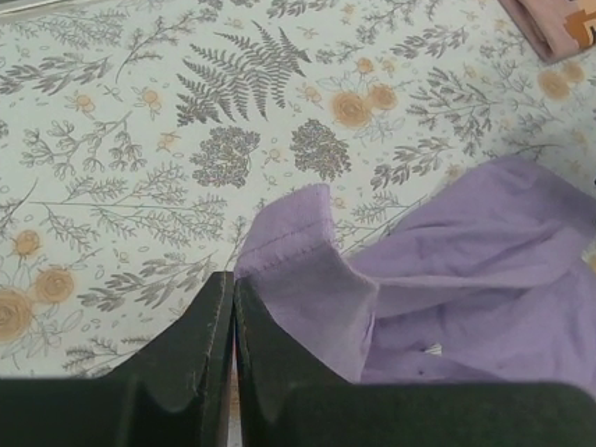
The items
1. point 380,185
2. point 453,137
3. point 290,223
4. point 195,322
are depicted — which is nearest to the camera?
point 195,322

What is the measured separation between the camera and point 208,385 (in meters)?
0.077

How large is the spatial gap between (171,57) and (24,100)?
0.137 metres

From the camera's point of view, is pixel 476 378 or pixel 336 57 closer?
pixel 476 378

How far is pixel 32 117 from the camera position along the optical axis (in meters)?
0.429

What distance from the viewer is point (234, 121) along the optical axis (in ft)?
1.617

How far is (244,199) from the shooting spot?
1.542 ft

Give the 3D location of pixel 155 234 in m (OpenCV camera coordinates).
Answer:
(-0.116, 0.009, 0.433)

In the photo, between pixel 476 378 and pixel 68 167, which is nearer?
pixel 68 167

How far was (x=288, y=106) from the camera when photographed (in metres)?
0.518

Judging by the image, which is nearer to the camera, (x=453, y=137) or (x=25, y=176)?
(x=25, y=176)

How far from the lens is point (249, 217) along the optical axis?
1.529 ft

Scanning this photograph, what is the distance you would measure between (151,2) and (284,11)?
135 millimetres

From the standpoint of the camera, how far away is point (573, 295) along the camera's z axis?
0.552m

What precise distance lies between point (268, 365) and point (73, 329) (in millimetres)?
348

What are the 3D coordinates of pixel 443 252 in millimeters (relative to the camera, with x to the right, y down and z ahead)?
(127, 26, 500)

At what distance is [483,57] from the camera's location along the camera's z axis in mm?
625

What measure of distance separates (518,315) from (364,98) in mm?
250

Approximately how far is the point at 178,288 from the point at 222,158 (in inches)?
4.87

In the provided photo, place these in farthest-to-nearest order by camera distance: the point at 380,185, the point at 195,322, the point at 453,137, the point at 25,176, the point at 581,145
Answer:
the point at 581,145 > the point at 453,137 > the point at 380,185 > the point at 25,176 > the point at 195,322

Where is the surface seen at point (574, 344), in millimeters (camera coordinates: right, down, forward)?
(254, 112, 533)

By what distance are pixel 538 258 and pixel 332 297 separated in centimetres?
45.1

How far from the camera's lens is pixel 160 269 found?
1.394ft
